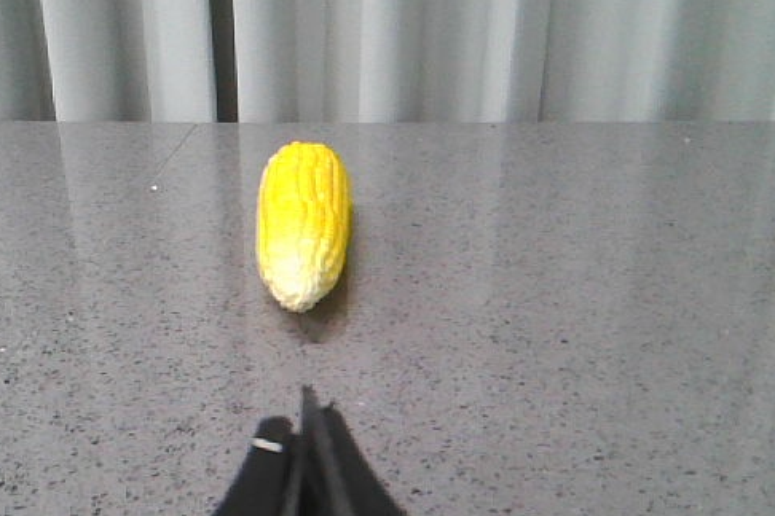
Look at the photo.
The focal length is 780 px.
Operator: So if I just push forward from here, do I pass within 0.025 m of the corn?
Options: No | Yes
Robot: No
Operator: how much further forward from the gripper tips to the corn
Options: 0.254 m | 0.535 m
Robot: 0.254 m
